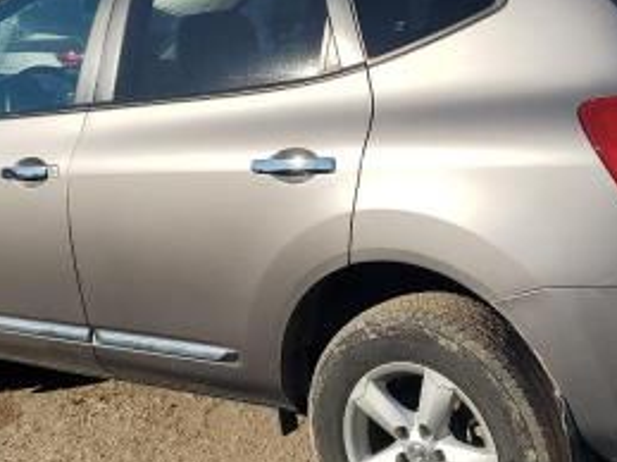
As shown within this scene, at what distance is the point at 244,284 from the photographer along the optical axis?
3396 mm

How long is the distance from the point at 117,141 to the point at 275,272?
0.72 metres

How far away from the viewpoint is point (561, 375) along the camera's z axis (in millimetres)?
2862

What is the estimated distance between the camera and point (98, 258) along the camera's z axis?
373 centimetres

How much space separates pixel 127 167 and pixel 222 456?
1153 millimetres

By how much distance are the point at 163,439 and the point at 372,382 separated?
1.40m

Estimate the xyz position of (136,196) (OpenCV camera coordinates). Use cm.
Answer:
(-51, -10, 360)

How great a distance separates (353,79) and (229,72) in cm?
47

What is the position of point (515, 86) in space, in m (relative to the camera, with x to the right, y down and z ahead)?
(0.51, -0.35, 2.93)

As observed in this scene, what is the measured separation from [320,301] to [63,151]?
1025 mm

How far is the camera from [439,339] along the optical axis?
119 inches

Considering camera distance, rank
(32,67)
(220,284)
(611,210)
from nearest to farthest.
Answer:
(611,210)
(220,284)
(32,67)

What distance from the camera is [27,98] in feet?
13.4

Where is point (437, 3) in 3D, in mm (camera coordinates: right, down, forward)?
(339, -599, 3154)

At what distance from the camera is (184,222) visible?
11.4 feet

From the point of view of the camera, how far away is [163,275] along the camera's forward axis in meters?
3.58

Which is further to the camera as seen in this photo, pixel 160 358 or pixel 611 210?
pixel 160 358

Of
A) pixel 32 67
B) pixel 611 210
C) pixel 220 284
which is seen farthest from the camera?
pixel 32 67

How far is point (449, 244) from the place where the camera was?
9.68 feet

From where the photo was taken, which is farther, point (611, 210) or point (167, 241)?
point (167, 241)

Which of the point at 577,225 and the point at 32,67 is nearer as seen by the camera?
the point at 577,225

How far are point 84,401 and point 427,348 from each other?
6.99 ft

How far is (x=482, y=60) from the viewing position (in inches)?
118
